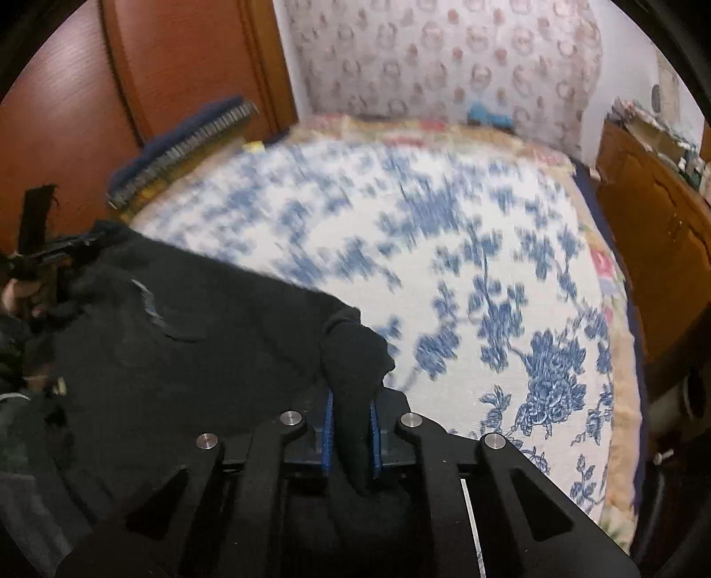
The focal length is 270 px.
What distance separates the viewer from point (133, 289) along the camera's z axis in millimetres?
166

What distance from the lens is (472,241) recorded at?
0.199 meters

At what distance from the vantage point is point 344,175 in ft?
0.974

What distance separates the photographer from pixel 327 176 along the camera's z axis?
0.990ft

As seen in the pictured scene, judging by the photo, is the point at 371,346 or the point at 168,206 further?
the point at 168,206

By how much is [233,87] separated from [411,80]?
1264 mm

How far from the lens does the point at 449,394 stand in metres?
0.129

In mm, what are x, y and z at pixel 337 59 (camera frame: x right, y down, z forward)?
(-73, -1792, 1512)

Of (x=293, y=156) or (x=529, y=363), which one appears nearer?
(x=529, y=363)

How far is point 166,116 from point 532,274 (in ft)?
3.851

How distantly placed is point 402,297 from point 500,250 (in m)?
0.093

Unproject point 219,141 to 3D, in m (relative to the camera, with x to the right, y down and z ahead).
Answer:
(-0.227, -0.272, 0.393)

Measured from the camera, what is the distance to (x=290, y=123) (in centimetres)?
197.8

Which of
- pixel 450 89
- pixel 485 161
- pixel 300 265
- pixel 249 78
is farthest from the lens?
pixel 450 89

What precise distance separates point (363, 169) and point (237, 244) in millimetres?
171

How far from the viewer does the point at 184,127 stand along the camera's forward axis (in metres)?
0.343

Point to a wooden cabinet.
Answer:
(657, 231)

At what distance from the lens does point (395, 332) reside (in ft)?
0.519
